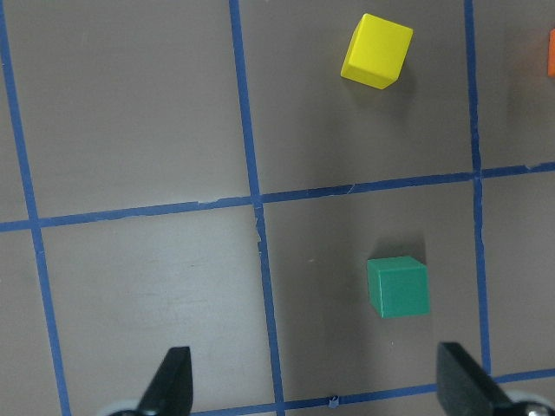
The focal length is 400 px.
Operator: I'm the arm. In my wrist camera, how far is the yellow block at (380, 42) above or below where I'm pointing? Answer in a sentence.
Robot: In the end effector frame, the vertical misalignment between the approach axis and the yellow block at (380, 42) is 0.187 meters up.
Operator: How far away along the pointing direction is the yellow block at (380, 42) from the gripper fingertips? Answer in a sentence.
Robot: The fingertips would draw even with the yellow block at (380, 42) after a forward move of 0.237 meters.
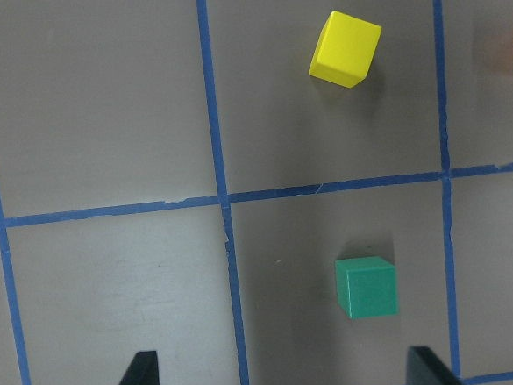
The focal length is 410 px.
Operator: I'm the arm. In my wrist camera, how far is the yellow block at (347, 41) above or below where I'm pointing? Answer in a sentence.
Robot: In the end effector frame, the vertical misalignment between the approach axis and the yellow block at (347, 41) is 0.189 meters up.
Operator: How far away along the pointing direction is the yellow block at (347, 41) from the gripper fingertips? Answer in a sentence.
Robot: The fingertips would draw even with the yellow block at (347, 41) after a forward move of 0.238 meters.
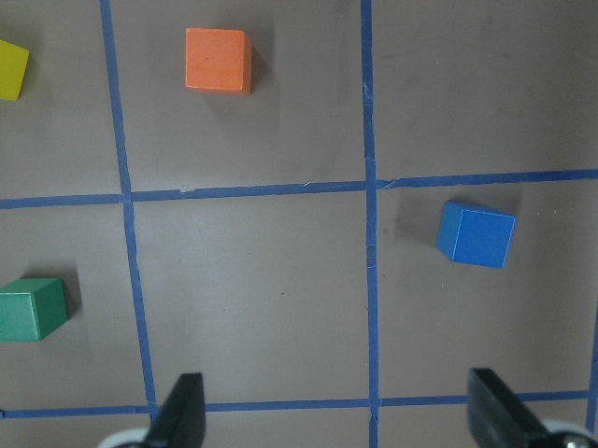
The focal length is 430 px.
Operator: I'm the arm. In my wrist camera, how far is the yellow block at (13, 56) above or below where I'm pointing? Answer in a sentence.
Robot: In the end effector frame, the vertical misalignment between the approach axis and the yellow block at (13, 56) is 0.184 meters up.
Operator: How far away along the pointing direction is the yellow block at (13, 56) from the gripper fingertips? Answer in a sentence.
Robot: The fingertips would draw even with the yellow block at (13, 56) after a forward move of 0.254 meters.
